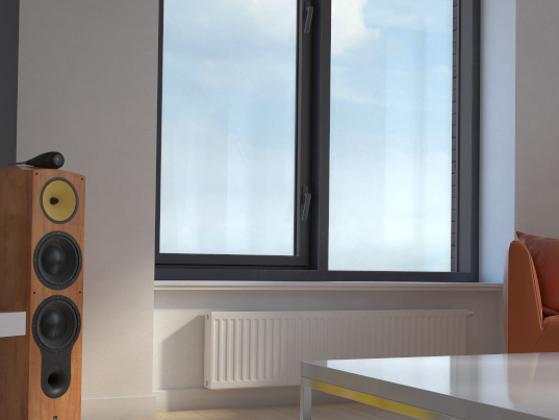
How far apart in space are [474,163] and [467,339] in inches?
40.0

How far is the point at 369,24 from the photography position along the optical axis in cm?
516

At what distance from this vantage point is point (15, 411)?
3385mm

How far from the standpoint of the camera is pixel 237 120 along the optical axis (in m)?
4.84

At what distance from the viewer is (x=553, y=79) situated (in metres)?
5.04

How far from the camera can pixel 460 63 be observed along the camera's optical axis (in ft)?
17.6

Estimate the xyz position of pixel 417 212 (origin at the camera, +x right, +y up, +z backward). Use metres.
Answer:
(0.79, -0.01, -5.21)

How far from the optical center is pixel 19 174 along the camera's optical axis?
3443mm

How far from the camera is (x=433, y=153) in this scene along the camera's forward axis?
17.3 ft

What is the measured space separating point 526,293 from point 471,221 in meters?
1.39

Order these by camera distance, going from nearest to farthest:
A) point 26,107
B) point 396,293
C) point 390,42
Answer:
point 26,107 < point 396,293 < point 390,42

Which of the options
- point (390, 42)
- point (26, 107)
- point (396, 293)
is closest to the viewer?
point (26, 107)

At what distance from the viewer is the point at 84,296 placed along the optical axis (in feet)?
13.3

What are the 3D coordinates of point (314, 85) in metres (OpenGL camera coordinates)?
(0.19, 0.66, -4.95)

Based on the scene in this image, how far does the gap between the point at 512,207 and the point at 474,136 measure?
54 cm

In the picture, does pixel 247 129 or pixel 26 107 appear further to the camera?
pixel 247 129

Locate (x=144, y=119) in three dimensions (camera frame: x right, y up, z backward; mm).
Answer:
(-596, 400, -4185)

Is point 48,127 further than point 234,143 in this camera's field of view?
No

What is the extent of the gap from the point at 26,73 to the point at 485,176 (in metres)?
2.53

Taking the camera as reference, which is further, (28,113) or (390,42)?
(390,42)

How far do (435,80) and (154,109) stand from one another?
6.05 feet

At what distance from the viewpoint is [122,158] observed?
4.14 meters

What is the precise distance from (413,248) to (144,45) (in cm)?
192
